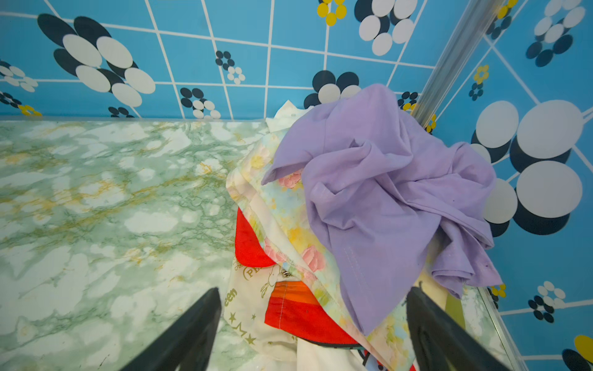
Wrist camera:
Input: Is the distance from the camera to the lavender cloth at (384, 192) smaller than the distance from the camera to the red cloth at (250, 244)?
Output: Yes.
Input: Is the surface at (309, 203) or the surface at (496, 312) the nearer one?
Output: The surface at (309, 203).
Input: Seen from the camera, which is farther off, the surface at (429, 211) or the star-printed cloth at (250, 308)?
Output: The star-printed cloth at (250, 308).
Input: Tell me how much more distant the surface at (85, 67) is than the surface at (508, 175).
Output: Roughly 7.3 cm.
Input: What's the depth to the surface at (553, 309)?
Output: Roughly 29.6 cm.
Input: Does the surface at (527, 270) lie beyond 14 cm of the camera?
Output: Yes.
Input: Estimate the true distance between the red cloth at (250, 244) and the lavender cloth at (384, 192).
Output: Roughly 21.4 cm.
